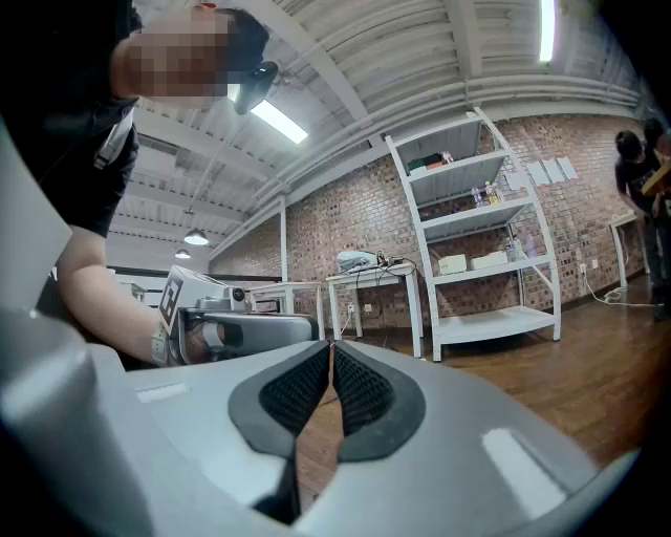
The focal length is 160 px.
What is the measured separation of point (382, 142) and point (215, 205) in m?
3.763

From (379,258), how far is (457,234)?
2.820 feet

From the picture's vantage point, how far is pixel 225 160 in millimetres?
1839

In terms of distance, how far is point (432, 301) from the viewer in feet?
3.074

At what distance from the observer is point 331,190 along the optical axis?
2.298 metres

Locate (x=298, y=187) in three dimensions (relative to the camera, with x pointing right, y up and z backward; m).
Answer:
(-0.706, 1.539, -2.763)

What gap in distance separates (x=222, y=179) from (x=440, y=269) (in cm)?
374.0

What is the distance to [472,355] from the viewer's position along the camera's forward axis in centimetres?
79.8

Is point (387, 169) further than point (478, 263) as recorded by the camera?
Yes

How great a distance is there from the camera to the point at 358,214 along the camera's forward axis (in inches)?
79.06

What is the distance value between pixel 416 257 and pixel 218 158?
2985 millimetres

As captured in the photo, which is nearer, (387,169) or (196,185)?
(387,169)

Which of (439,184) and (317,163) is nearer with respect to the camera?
(439,184)

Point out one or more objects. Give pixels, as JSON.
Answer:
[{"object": "red brick wall", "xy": [587, 126]}]

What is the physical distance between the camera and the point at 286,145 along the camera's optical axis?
2066 millimetres

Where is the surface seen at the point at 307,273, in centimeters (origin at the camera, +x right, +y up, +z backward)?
(-44.7, -7.4, -250.8)

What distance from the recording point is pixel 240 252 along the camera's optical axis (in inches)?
160.49

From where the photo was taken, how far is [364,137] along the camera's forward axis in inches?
66.22
